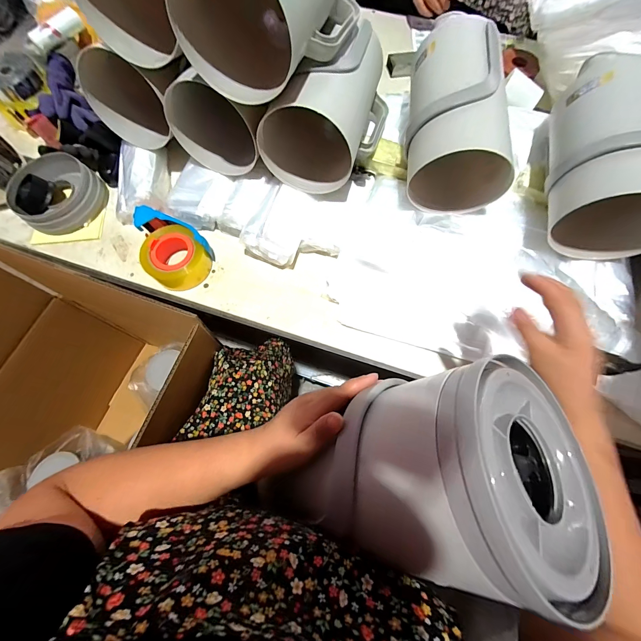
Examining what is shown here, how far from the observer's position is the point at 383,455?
0.229 metres

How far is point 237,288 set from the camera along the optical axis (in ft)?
1.847

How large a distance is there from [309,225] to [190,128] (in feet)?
0.839

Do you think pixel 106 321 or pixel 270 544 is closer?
pixel 270 544

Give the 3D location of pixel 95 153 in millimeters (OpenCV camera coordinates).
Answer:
(-447, -332, 606)

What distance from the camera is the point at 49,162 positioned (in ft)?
1.942

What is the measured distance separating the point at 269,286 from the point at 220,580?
43.4 centimetres

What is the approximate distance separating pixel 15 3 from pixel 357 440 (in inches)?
102.11

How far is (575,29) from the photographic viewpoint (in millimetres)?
603

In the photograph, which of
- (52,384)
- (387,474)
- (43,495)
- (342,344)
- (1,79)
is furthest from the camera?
(52,384)

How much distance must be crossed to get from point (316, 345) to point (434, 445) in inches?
13.23

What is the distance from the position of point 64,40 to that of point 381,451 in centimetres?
104.0

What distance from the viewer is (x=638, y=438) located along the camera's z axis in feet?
1.628

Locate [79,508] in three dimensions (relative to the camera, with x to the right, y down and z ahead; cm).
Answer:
(-21.5, 16.8, 27.2)

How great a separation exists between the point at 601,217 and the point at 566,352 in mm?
297

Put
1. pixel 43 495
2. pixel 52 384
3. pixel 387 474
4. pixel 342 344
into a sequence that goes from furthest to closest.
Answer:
pixel 52 384
pixel 342 344
pixel 43 495
pixel 387 474

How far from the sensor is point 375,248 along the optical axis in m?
0.545

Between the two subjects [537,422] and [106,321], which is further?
[106,321]

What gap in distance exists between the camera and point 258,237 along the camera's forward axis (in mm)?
529

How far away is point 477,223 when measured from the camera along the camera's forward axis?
0.550 m

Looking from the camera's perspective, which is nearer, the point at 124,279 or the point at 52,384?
the point at 124,279

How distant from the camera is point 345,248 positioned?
1.818ft

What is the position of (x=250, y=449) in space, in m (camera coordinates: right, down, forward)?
(-0.069, 0.127, 0.301)
